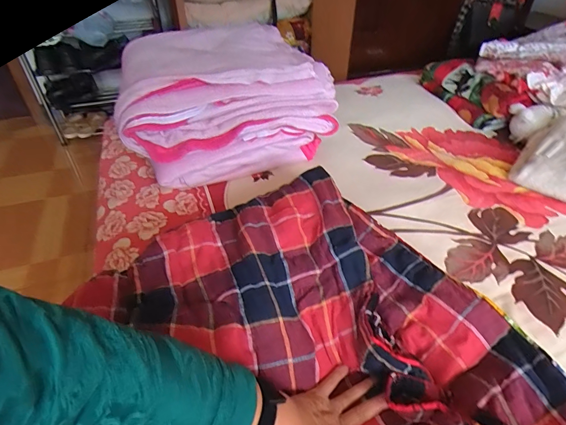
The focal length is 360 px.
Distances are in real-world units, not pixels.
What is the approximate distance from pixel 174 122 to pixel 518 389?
66.9 centimetres

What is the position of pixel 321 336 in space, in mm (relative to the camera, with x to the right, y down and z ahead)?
(53, 172, 495)

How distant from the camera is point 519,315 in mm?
551

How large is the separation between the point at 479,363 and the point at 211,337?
1.134 feet

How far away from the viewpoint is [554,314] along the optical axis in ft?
1.789

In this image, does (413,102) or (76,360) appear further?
(413,102)

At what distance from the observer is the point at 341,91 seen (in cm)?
116.4

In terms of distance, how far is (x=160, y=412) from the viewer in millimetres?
275

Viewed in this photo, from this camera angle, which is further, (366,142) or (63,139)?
(63,139)

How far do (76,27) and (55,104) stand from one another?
0.440m

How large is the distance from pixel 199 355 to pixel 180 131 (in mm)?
501

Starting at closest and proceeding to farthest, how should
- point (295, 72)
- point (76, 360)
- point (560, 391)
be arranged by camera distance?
1. point (76, 360)
2. point (560, 391)
3. point (295, 72)

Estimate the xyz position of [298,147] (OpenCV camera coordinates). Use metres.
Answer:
(0.035, -0.148, 0.808)

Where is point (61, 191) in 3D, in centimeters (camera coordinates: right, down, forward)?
(-86.8, -8.2, 140.1)

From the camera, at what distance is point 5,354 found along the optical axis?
0.203m

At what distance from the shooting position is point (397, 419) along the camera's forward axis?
437mm

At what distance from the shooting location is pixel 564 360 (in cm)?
49.7

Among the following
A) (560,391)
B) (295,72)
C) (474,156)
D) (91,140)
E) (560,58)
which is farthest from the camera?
(91,140)

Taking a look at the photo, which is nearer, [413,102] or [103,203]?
[103,203]

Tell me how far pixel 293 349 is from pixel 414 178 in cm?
52.7

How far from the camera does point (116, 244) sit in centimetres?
64.2

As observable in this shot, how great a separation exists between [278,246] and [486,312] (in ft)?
0.985

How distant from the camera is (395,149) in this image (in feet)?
2.994
